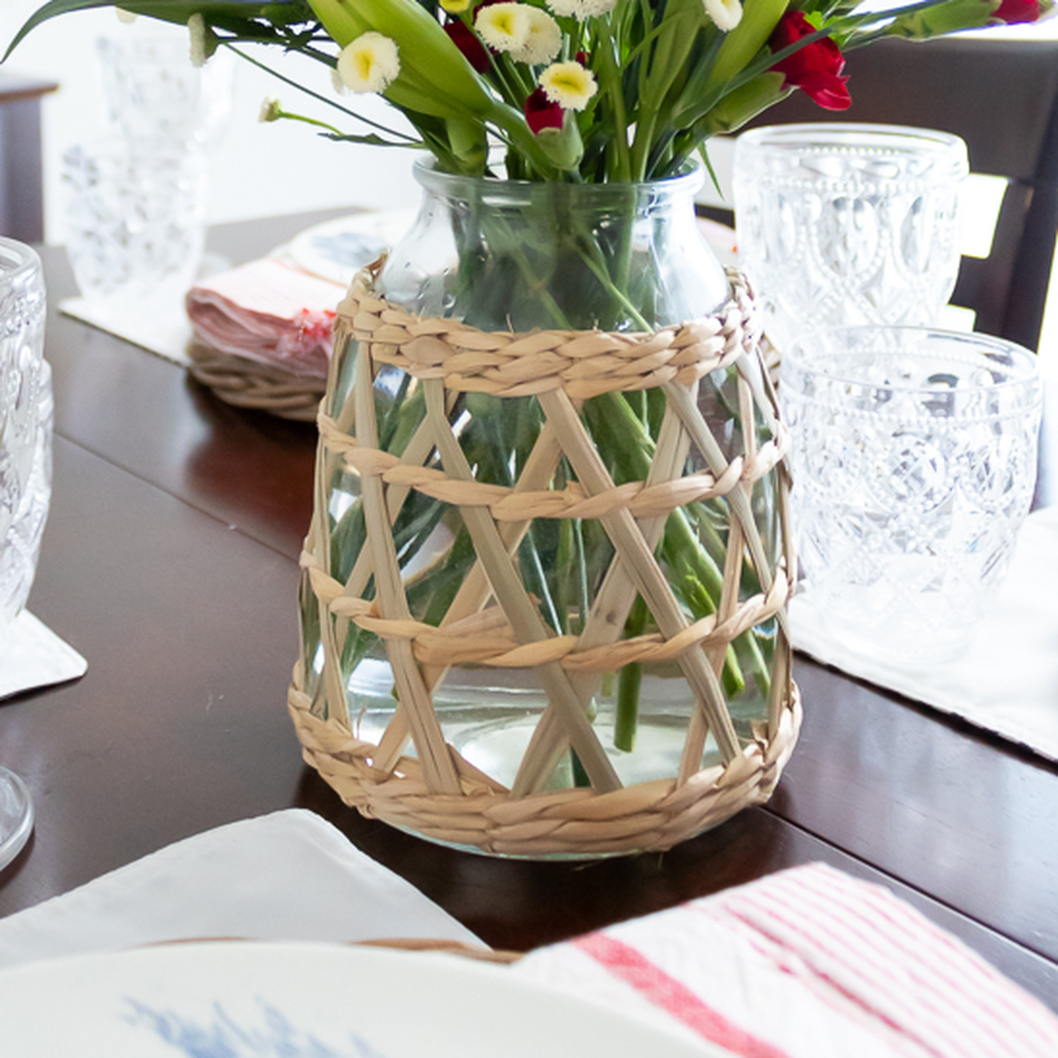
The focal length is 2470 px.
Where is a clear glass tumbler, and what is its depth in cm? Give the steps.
Position in the image: (908, 481)
Edge pixels: (892, 661), (919, 333)
Size in pixels = √((919 - 892)² + (661 - 333)²) = 329 px
Actual size ≈ 12.1 cm
Depth = focal length × actual size / size in pixels = 2470 × 12.1 / 329 = 90.8 cm
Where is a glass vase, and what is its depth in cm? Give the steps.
Position in the image: (555, 541)
Edge pixels: (512, 844), (566, 186)
Size in pixels = √((566 - 512)² + (844 - 186)²) = 660 px
Actual size ≈ 20.8 cm
Depth = focal length × actual size / size in pixels = 2470 × 20.8 / 660 = 77.8 cm
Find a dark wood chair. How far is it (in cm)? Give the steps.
Position in the image: (997, 138)
Edge pixels: (929, 43), (1041, 333)
Size in pixels = √((1041 - 929)² + (333 - 43)²) = 311 px
Actual size ≈ 20.1 cm
Depth = focal length × actual size / size in pixels = 2470 × 20.1 / 311 = 159.6 cm
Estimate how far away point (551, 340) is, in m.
0.760
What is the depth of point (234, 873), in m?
0.771
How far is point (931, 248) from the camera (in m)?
1.157
